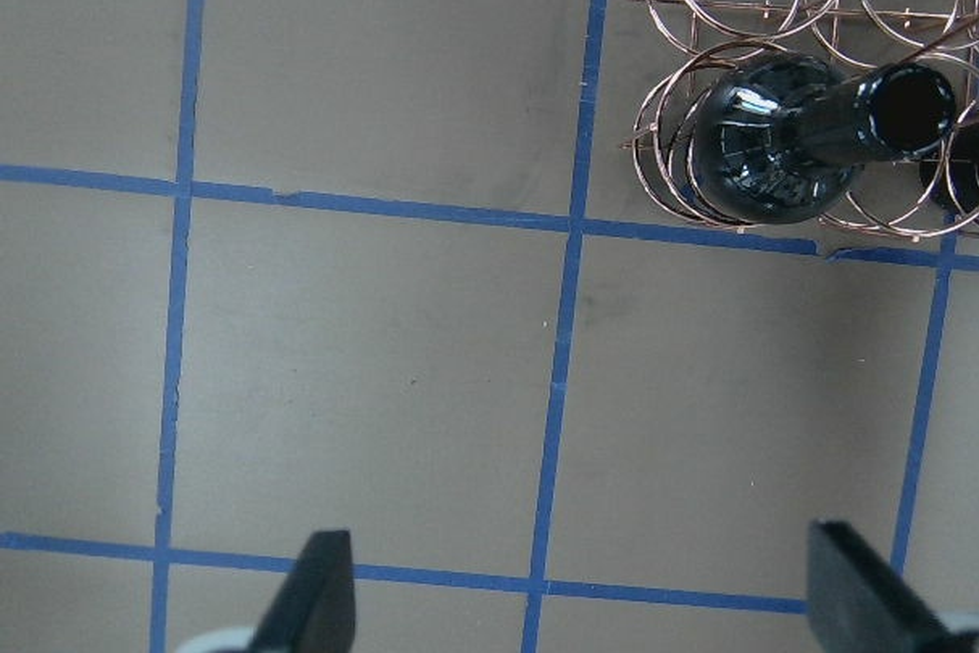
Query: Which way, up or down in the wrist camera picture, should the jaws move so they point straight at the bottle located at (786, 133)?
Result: up
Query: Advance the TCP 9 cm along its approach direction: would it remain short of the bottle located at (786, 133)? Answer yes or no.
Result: yes
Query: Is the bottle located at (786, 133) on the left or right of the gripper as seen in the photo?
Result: right
